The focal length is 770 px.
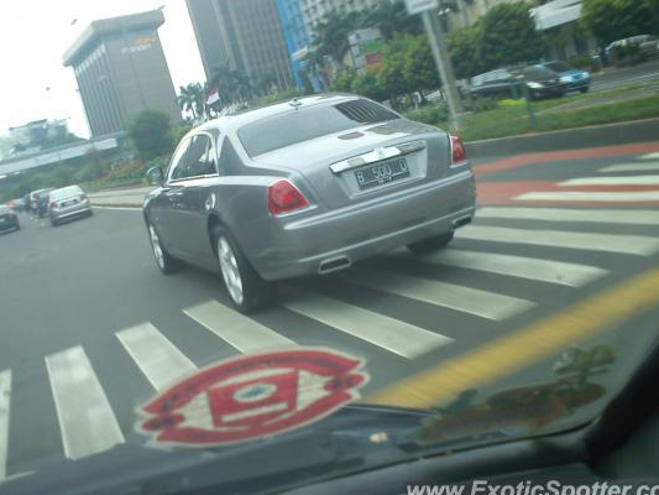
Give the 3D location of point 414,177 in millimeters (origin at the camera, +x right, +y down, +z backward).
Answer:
(656, -539, -5904)

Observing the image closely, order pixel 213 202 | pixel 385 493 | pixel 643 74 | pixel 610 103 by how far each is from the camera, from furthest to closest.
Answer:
pixel 643 74, pixel 610 103, pixel 213 202, pixel 385 493

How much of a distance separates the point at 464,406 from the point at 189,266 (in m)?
7.52

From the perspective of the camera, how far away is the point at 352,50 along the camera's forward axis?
181 feet

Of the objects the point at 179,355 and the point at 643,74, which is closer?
the point at 179,355

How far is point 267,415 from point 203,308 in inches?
173

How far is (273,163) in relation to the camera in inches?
231

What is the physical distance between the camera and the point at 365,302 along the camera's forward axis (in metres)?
5.94

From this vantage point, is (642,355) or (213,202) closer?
(642,355)

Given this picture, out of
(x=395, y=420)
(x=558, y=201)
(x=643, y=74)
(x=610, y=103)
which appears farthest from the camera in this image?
(x=643, y=74)

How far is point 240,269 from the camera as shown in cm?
614

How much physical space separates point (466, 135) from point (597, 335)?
1281cm

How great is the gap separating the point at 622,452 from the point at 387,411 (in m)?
0.81

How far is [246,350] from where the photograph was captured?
204 inches

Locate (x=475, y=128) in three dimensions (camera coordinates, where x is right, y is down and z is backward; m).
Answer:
(3.21, -2.63, -16.88)

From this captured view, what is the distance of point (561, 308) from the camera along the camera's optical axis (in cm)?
473

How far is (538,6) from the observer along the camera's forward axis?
165ft

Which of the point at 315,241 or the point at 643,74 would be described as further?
the point at 643,74

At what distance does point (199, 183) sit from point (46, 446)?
3.28m

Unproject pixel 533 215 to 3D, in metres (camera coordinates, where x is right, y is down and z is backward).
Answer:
(2.12, -0.33, -8.01)

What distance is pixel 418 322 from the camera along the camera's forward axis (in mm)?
5119

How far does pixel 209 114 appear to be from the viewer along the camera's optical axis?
27.9 meters

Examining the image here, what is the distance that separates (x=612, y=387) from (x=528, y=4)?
4084cm
